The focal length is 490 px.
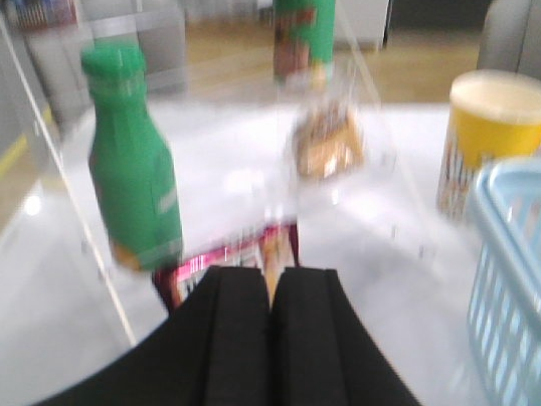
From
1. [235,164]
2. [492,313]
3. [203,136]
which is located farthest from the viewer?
[203,136]

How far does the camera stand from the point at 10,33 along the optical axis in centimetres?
42.4

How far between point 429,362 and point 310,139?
253 mm

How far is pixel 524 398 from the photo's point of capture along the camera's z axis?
372 millimetres

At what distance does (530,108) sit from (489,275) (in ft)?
0.806

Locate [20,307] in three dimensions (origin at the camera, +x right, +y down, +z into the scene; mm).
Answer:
(-271, 113, 545)

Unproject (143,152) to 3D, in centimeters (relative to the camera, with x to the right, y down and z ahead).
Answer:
(-9.6, -3.8, 37.1)

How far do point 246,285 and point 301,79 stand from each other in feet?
1.476

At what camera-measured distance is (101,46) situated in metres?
0.344

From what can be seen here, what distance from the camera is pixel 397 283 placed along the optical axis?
1.876ft

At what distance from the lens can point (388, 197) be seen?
0.707m

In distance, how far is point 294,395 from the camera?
0.241ft

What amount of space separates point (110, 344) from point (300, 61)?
0.352m

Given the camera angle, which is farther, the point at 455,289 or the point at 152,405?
the point at 455,289

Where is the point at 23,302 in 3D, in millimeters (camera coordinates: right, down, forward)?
(-271, 109, 550)

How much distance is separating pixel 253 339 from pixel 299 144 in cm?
45.3

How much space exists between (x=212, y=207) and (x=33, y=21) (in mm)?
331

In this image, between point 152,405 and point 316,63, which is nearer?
point 152,405

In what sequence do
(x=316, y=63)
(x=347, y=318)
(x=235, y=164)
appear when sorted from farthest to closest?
(x=235, y=164) > (x=316, y=63) > (x=347, y=318)

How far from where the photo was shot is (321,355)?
83 millimetres

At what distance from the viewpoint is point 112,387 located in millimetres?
69

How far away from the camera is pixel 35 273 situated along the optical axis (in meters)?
0.584

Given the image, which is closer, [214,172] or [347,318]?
[347,318]
